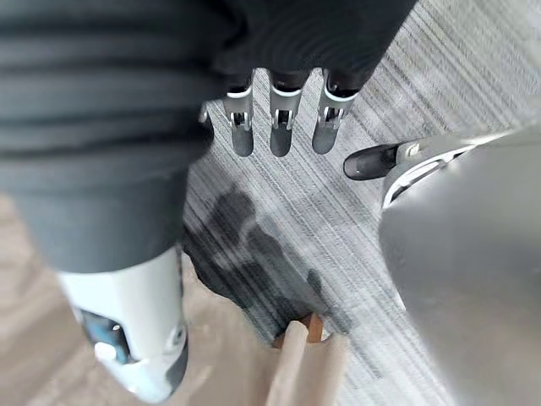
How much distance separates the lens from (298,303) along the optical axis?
0.642m

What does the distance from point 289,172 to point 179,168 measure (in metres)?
0.576

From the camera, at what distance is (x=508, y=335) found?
0.431ft

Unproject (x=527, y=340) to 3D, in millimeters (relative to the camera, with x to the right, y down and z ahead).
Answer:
(132, 64, 125)

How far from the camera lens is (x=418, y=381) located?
0.603 m

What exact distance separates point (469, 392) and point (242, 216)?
0.549 meters

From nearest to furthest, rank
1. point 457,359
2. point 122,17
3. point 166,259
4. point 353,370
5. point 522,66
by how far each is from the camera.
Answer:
point 122,17 < point 166,259 < point 457,359 < point 522,66 < point 353,370

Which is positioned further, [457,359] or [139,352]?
[457,359]

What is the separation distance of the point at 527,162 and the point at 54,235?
231 millimetres

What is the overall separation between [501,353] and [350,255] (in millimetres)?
481

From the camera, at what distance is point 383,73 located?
1.803 ft

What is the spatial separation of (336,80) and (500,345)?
16.0 centimetres

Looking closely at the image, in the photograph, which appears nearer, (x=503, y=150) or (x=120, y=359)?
(x=120, y=359)

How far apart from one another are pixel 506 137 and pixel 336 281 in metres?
0.498

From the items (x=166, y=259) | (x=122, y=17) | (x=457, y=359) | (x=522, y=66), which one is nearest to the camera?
(x=122, y=17)

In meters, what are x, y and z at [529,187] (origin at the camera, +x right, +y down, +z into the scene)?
(0.158, -0.015, 0.149)

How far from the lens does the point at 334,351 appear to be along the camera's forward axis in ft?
1.677

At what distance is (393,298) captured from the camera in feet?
1.955

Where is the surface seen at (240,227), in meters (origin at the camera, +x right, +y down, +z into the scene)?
(-0.060, 0.036, 0.658)

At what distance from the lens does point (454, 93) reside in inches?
20.60

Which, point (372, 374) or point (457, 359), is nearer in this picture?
point (457, 359)

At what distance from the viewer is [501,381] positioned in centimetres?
12.9

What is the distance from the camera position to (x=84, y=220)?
4.9 centimetres
